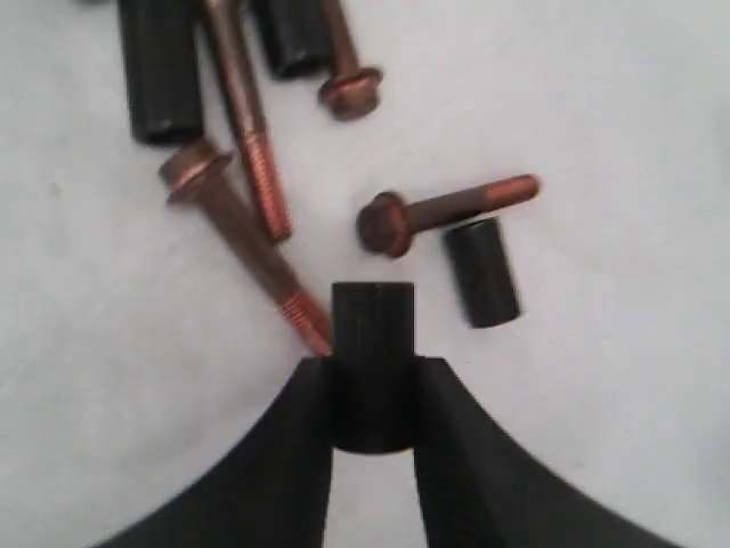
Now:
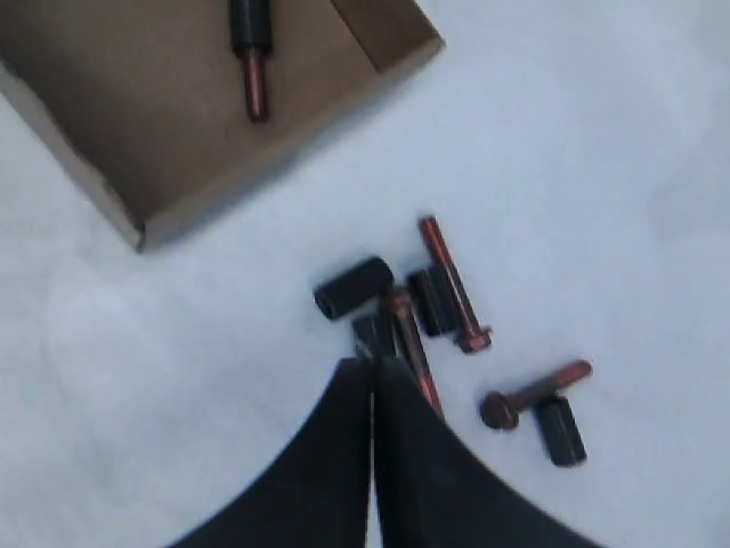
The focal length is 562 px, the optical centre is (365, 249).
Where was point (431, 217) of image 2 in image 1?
out of view
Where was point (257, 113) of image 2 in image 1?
out of view
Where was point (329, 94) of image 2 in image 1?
out of view
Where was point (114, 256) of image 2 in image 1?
out of view
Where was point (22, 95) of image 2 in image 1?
out of view
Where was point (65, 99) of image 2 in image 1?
out of view
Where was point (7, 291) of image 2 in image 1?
out of view
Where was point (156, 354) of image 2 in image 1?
out of view
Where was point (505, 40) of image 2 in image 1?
out of view
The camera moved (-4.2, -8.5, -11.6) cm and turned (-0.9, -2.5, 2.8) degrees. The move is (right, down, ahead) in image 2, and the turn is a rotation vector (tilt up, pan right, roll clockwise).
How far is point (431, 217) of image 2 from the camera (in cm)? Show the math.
In image 1: out of view, so can't triangulate
Depth by eye ~ 27.1 cm
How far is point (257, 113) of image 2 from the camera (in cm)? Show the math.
In image 1: out of view, so can't triangulate
Depth by eye ~ 24.0 cm
